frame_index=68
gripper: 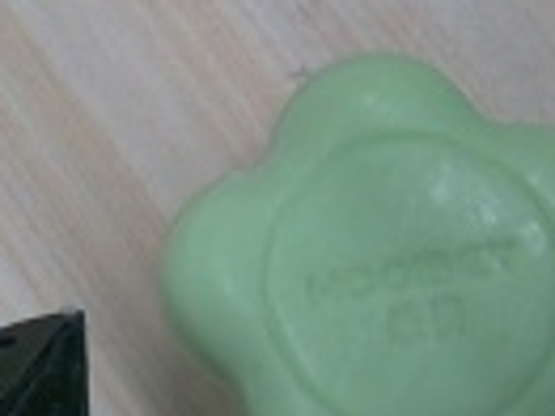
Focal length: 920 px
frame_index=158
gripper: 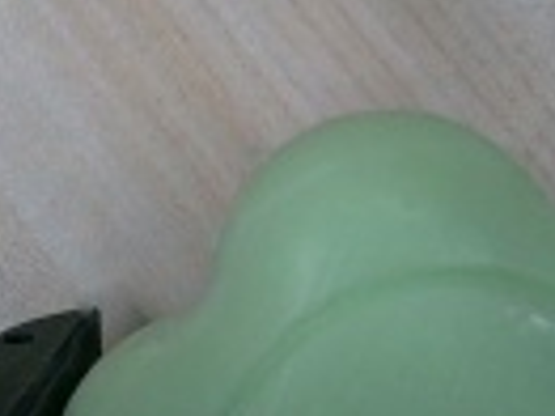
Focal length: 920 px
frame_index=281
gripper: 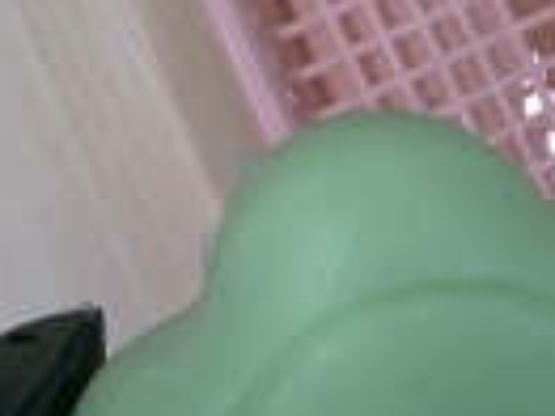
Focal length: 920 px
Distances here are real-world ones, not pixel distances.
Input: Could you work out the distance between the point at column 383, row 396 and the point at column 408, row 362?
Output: 0.003 metres
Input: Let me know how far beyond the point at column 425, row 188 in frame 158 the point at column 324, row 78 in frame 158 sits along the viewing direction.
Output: 0.040 metres
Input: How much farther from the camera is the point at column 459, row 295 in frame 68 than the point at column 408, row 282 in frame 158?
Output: 0.054 metres
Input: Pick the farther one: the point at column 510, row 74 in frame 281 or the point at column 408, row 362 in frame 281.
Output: the point at column 510, row 74 in frame 281
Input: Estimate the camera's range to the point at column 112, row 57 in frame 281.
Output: 0.217 metres
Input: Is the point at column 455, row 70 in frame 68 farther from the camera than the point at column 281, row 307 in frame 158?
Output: yep
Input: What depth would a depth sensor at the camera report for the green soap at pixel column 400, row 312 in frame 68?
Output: 0.116 metres
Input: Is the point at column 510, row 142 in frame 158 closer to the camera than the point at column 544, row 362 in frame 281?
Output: nope
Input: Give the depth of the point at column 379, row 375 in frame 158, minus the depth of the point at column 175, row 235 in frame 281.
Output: -0.151 metres
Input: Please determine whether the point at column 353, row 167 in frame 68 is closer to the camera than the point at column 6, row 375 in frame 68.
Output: nope
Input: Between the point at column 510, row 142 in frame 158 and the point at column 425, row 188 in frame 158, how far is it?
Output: 0.043 metres
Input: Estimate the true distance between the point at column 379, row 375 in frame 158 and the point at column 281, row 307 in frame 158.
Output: 0.009 metres
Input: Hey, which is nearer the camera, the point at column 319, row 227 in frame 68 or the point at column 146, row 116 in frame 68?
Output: the point at column 319, row 227 in frame 68
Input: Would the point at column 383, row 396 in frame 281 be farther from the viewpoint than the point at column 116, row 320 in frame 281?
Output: nope
